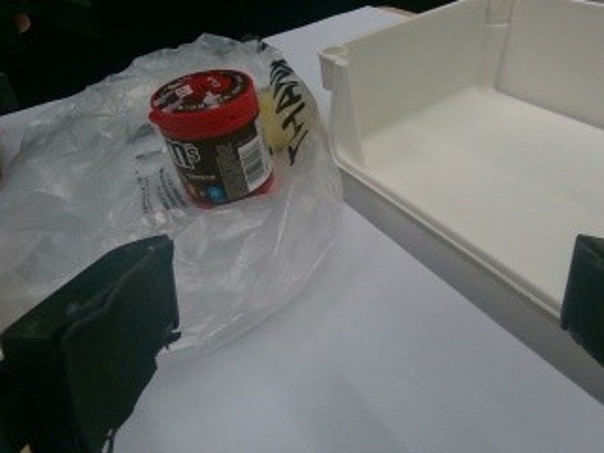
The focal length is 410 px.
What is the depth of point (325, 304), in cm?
21.9
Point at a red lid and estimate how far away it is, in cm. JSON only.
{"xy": [206, 104], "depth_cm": 23.6}
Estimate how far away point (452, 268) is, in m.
0.224
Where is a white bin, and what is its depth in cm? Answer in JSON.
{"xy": [518, 178], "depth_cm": 28.1}
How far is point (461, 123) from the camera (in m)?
0.338
